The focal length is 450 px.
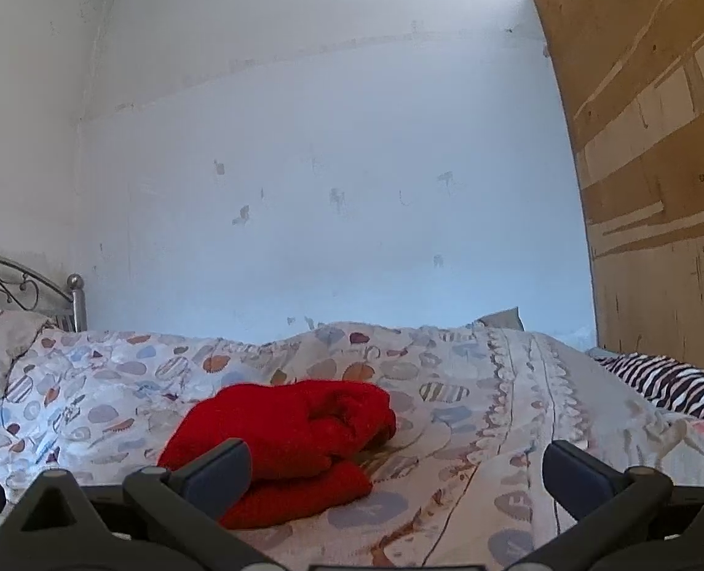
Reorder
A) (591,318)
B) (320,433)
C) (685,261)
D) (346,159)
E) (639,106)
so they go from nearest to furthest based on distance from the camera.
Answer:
(320,433), (685,261), (639,106), (591,318), (346,159)

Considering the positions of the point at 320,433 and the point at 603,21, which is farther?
the point at 603,21

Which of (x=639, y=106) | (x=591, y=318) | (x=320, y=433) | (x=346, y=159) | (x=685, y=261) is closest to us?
(x=320, y=433)

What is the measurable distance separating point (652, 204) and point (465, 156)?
82.6cm

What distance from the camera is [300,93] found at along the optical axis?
1.885m

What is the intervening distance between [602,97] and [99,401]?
5.454 ft

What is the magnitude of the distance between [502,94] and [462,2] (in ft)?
1.786

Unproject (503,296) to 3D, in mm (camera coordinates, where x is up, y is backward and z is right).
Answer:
(-36, -1705, 585)

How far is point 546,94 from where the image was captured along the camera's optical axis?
1.713m

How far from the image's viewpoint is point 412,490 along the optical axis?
14.37 inches

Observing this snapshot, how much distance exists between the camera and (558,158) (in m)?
1.694

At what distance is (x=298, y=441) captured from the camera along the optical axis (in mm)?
378

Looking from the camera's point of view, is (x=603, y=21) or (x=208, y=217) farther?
(x=208, y=217)

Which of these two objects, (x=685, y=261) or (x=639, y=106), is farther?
(x=639, y=106)

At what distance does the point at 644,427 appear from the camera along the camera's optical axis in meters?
0.422

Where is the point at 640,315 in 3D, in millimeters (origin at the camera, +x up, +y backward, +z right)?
(-75, -1228, 905)

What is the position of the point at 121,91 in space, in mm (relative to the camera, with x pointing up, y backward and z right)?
(1056, -2057, -1243)

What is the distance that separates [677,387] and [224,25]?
235.9 cm

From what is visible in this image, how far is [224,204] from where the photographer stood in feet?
6.263

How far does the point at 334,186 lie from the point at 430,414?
1.355m

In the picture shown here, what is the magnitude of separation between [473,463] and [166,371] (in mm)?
744

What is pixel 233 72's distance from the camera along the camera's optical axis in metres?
1.949

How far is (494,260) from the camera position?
5.639 ft
